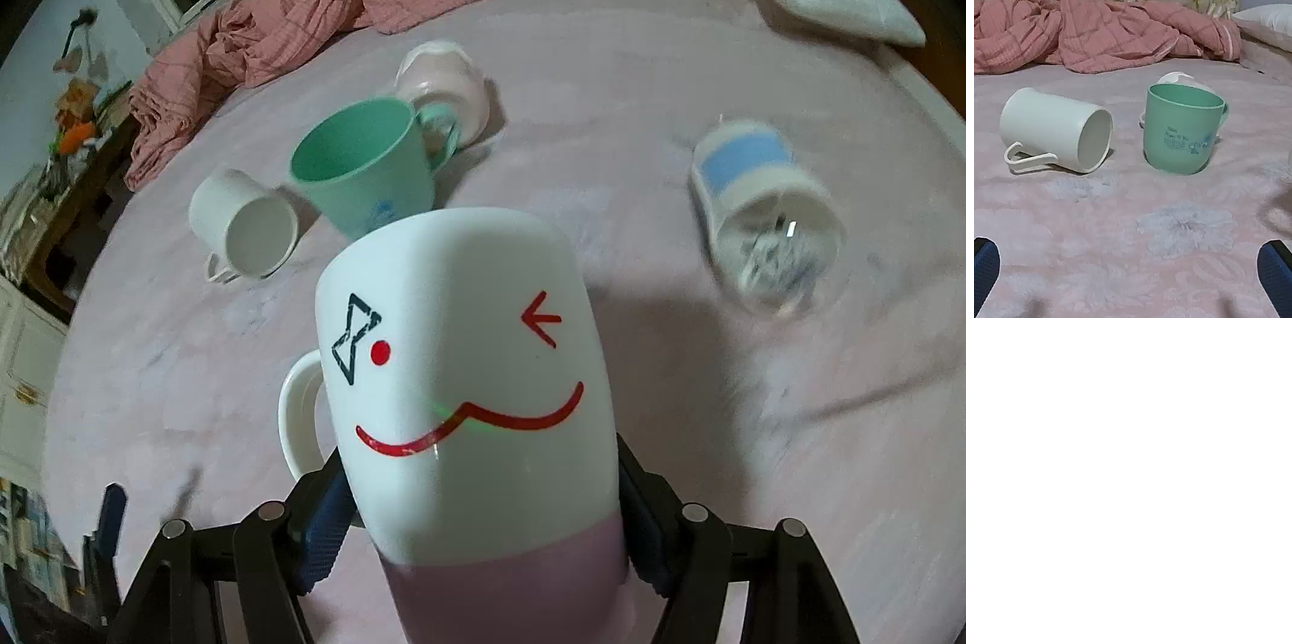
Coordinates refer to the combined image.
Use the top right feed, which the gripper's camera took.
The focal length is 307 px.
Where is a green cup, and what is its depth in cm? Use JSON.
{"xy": [1180, 131], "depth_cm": 32.3}
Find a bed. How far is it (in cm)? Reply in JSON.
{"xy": [1078, 233], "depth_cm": 23.4}
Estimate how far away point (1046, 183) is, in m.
0.299
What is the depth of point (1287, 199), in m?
0.279
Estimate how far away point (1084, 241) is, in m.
0.225
